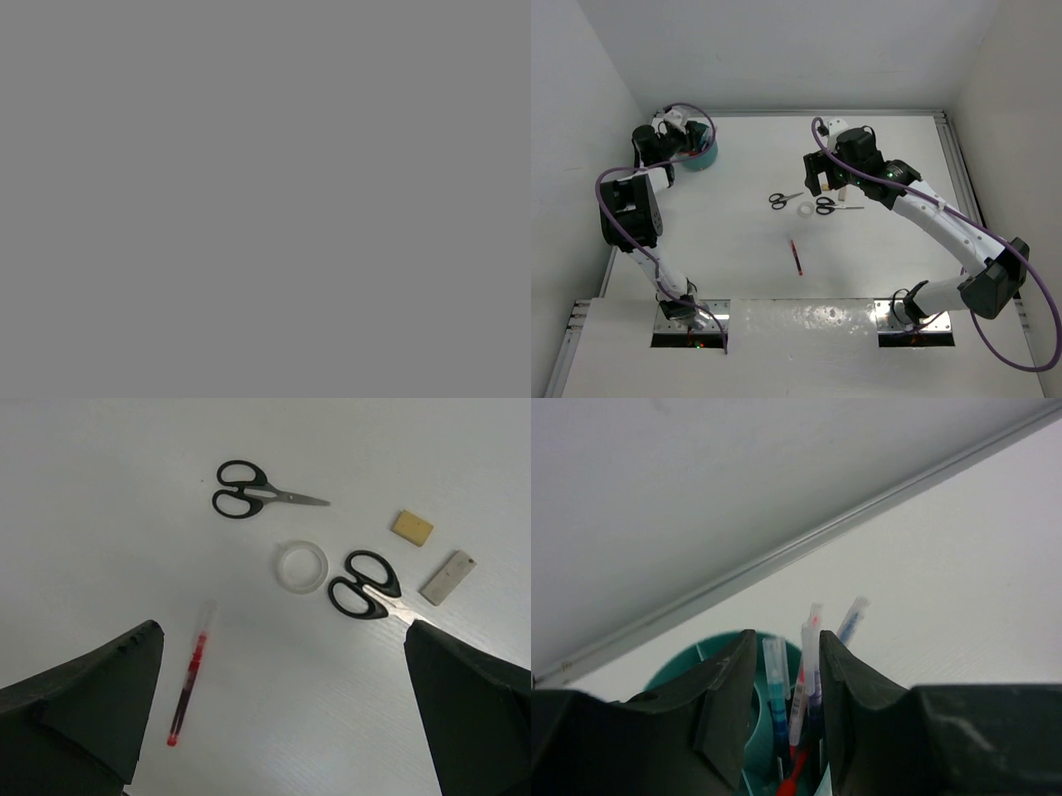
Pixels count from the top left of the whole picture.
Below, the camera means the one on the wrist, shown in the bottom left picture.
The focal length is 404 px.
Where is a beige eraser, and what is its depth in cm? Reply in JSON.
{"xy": [411, 527], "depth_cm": 37.2}
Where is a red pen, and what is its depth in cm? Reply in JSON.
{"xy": [189, 687], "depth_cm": 38.9}
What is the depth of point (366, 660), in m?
0.378
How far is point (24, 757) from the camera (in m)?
0.070
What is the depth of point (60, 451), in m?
0.427
